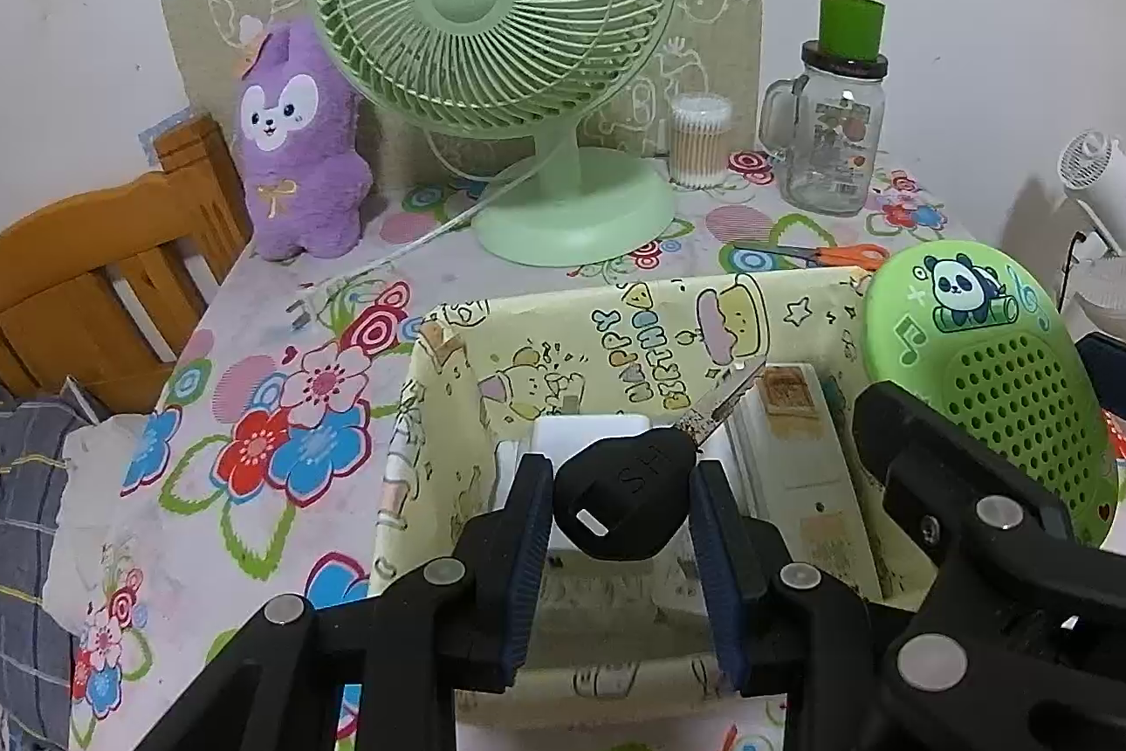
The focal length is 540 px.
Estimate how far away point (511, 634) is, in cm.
6.9
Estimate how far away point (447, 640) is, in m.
0.065
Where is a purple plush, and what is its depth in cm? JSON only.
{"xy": [297, 143], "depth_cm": 37.1}
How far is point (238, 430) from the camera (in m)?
0.295
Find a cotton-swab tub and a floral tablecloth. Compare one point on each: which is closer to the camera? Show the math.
Cotton-swab tub: at (698, 139), depth ≈ 44.3 cm
Floral tablecloth: at (279, 388), depth ≈ 32.1 cm
Comparison: 32.1 < 44.3
Answer: floral tablecloth
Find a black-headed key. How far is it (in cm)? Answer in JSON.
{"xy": [624, 497], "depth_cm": 11.9}
